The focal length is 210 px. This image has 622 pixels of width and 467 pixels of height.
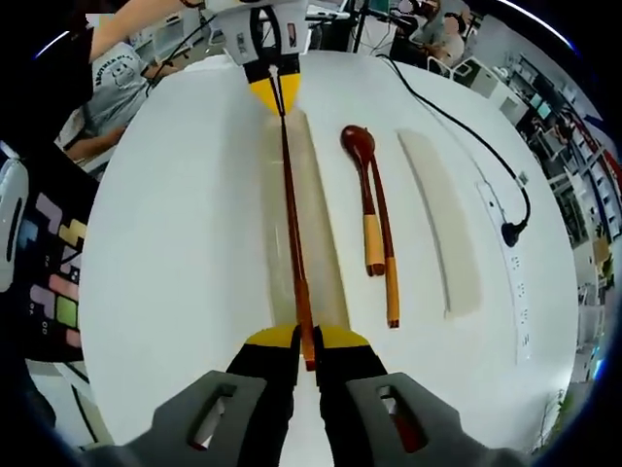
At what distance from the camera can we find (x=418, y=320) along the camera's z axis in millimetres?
150

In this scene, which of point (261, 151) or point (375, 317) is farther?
point (261, 151)

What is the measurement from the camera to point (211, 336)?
136mm

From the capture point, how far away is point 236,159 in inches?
7.91

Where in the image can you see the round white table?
(166,242)

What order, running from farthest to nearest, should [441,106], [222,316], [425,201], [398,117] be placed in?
[441,106] → [398,117] → [425,201] → [222,316]

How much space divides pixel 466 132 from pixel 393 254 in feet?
1.10

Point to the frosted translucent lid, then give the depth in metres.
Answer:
[443, 224], 0.187 metres

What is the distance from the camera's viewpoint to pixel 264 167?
0.20m

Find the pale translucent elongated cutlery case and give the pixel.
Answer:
[302,224]

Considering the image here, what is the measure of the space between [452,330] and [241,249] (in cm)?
21.2

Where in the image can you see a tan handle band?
(373, 241)

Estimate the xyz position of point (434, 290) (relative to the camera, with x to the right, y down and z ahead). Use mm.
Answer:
(119, 54, 161)

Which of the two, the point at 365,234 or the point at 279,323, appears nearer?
the point at 279,323

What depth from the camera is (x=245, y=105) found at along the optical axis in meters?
0.24

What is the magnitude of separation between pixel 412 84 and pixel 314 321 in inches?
19.58

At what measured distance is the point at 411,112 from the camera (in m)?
0.27

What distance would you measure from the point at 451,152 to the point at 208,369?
0.40 metres

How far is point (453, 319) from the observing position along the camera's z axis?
0.15m

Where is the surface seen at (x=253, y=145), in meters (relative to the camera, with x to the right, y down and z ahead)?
(-0.062, -0.098, 0.210)

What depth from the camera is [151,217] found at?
170 mm

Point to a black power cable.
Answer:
(512,233)
